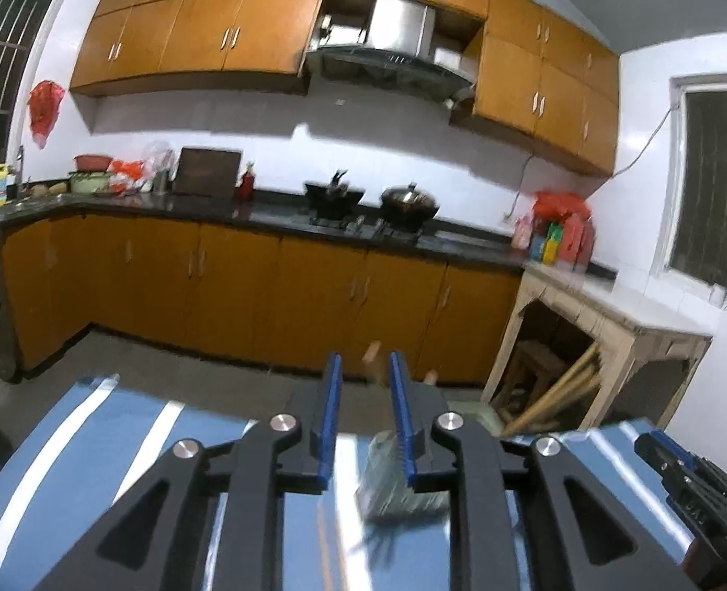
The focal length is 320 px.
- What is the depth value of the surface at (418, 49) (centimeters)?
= 132.2
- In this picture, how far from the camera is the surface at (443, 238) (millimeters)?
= 1754
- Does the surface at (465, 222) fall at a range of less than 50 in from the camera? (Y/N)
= N
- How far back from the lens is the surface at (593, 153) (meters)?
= 1.511
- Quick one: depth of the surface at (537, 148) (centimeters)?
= 167.8
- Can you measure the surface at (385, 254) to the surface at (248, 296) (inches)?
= 26.1
